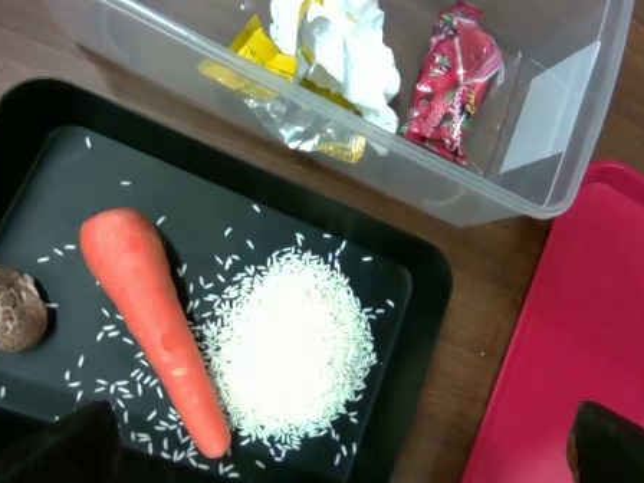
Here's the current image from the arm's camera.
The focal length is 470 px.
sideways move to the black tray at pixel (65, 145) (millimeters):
left: 169
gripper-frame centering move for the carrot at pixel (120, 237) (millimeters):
left: 120 and down: 25
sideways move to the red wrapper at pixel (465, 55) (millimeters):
right: 80
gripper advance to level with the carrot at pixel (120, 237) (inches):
6.0
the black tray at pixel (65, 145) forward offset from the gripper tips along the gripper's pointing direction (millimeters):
208
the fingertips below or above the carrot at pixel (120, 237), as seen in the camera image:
below
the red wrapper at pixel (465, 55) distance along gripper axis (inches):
11.0
